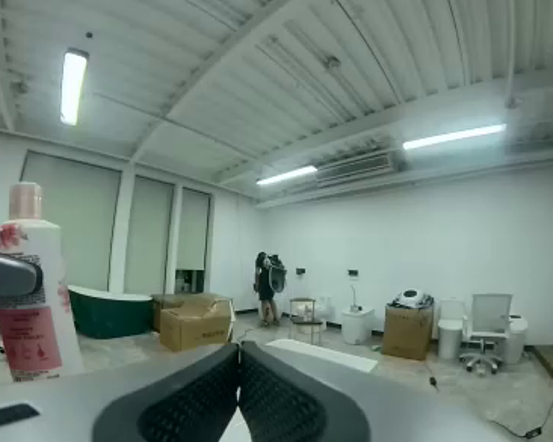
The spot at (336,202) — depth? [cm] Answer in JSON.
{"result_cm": 441.4}
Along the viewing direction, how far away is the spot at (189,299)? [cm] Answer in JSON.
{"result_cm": 305.6}
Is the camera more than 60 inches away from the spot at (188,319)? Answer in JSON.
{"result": true}
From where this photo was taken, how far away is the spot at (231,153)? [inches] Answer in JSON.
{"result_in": 141.0}
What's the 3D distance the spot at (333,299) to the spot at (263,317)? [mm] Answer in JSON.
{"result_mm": 1345}
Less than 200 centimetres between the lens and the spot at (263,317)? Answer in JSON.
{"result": false}
